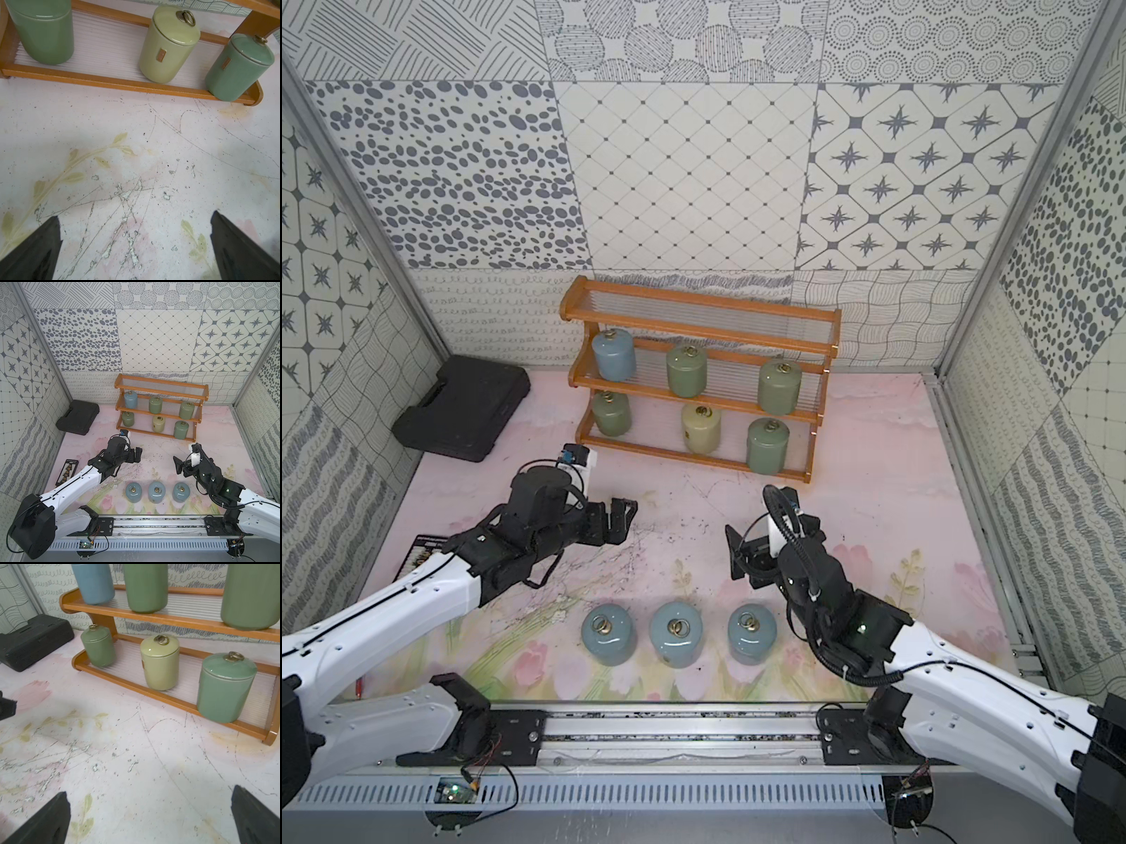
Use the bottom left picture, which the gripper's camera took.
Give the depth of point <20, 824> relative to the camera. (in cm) Somewhere near 26.7 cm.
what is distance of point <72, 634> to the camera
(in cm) It's roughly 64.4 cm from the lens.
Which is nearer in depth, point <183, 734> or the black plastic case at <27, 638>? Point <183, 734> is closest.
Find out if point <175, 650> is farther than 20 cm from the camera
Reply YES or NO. YES
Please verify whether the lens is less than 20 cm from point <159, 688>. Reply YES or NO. NO
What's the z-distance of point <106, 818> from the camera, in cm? Around 25.0 cm.
